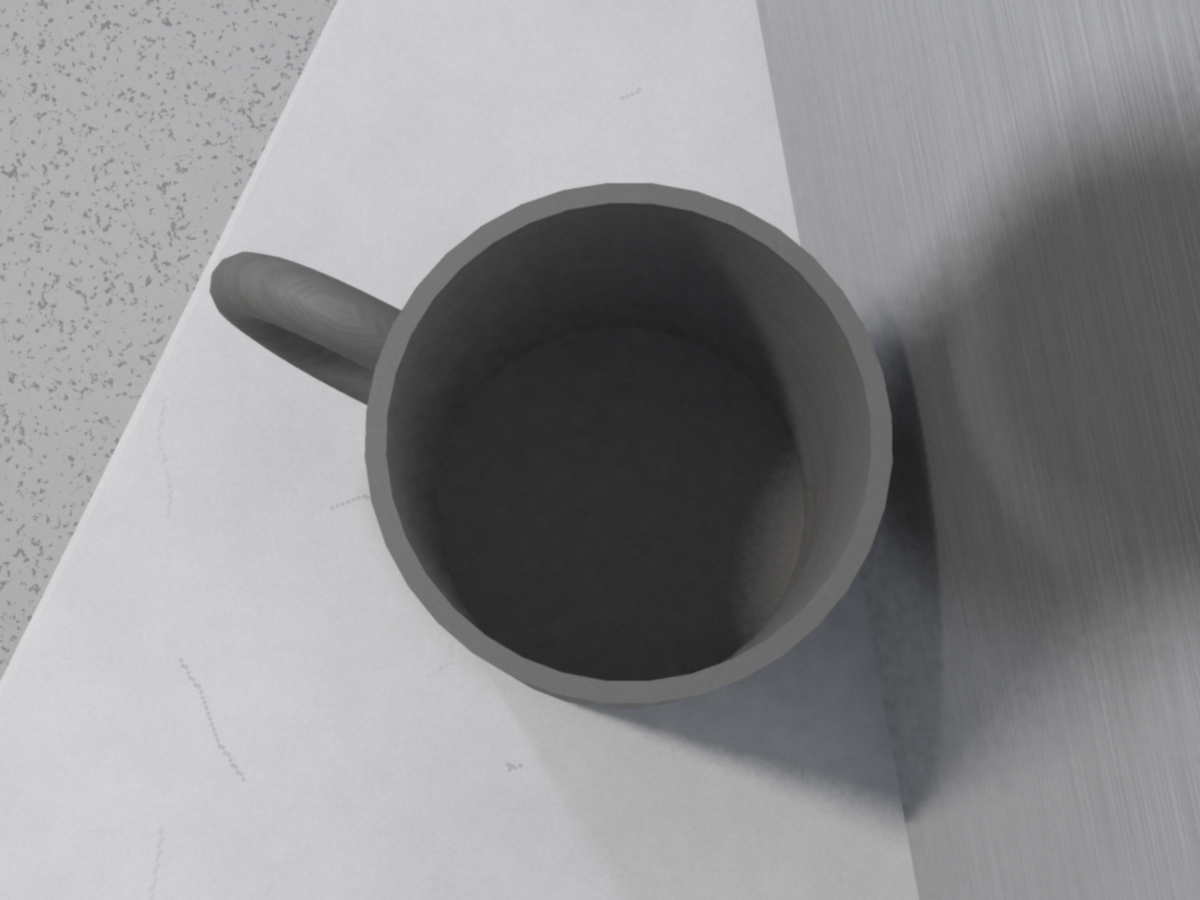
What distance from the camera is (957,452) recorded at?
23.4 cm

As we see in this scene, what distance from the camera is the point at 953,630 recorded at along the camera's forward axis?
9.98 inches

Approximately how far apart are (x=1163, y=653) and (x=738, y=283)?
0.126 meters

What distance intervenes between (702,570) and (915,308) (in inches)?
3.64

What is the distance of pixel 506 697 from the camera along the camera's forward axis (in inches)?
12.77

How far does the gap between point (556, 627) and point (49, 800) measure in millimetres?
98

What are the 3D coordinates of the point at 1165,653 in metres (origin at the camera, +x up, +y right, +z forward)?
(-0.019, 0.052, 0.163)

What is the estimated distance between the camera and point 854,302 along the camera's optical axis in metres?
0.291

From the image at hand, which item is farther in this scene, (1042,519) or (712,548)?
(712,548)

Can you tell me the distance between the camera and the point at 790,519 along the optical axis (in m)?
0.326

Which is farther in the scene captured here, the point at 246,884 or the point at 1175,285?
the point at 246,884

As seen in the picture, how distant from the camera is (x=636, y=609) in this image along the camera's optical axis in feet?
1.059

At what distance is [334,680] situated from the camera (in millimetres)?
325

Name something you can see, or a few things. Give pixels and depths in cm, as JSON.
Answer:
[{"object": "mug", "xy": [605, 435], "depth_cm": 32.8}]

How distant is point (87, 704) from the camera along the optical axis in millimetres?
324

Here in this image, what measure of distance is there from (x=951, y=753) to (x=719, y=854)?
0.066 meters

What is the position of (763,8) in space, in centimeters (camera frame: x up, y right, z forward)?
(8.4, 3.1, 33.7)

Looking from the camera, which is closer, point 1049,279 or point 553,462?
point 1049,279
